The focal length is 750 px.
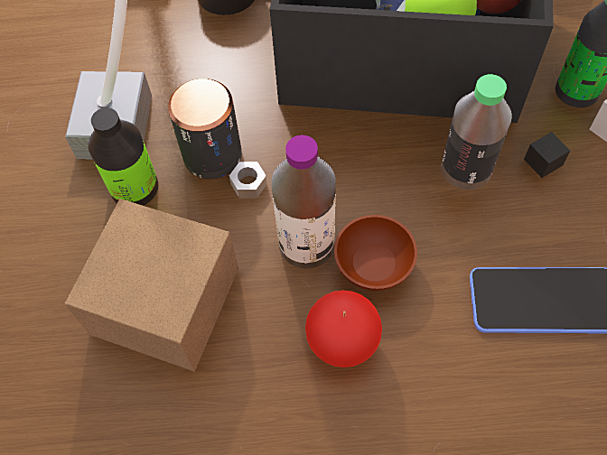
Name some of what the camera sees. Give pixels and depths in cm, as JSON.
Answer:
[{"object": "bowl", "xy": [375, 252], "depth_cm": 86.5}, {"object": "phone", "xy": [546, 300], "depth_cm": 82.8}]

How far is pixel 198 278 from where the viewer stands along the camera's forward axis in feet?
2.491

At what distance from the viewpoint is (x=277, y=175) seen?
0.744m

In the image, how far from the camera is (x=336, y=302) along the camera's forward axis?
0.765 metres

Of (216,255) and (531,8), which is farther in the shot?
(531,8)

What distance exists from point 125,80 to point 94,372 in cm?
36.4

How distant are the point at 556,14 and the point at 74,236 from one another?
2.287ft

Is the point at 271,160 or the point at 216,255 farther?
the point at 271,160

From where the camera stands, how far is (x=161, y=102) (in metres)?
0.981

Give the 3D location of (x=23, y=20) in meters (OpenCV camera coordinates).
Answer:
(-0.400, -0.297, 1.059)

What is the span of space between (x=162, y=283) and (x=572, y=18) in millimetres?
662

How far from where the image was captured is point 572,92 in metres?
0.939

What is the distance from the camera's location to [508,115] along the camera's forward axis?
0.811 metres

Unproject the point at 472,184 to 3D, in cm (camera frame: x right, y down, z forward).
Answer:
(19.9, -5.0, 89.5)

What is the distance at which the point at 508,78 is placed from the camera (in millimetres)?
877

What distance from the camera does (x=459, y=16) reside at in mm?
809

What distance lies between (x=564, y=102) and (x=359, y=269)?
349 mm
